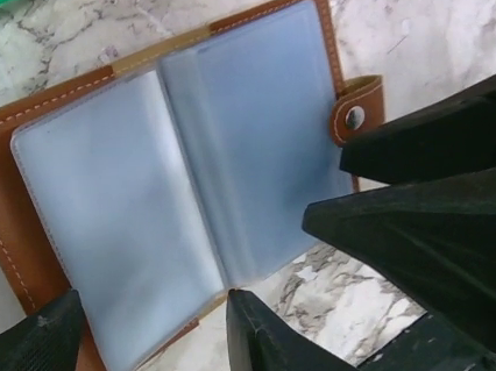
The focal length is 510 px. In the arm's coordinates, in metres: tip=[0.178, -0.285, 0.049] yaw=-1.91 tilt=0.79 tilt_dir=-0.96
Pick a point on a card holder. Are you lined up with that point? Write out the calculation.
Card holder: pixel (168, 266)
Spot straight below the gripper: (120, 278)
Error right in the image ≈ 0.022 m
Error up in the image ≈ -0.001 m
Image right, in the arm's axes = (cos(yaw), sin(yaw)) = (cos(-1.91), sin(-1.91)) = (-0.333, -0.943)
Image up, in the arm's axes = (-sin(yaw), cos(yaw)) = (0.943, -0.333)
Move = error right · image right + error up · image up = 0.022 · (-0.333, -0.943) + (-0.001) · (0.943, -0.333) = (-0.008, -0.020) m
Goal = tip + move = (0.178, -0.285) + (-0.008, -0.020) = (0.170, -0.305) m
Length of the move = √((-0.008)² + (-0.020)²) = 0.022 m
Lined up (within 0.02 m)? 0.022 ≥ 0.02, so no
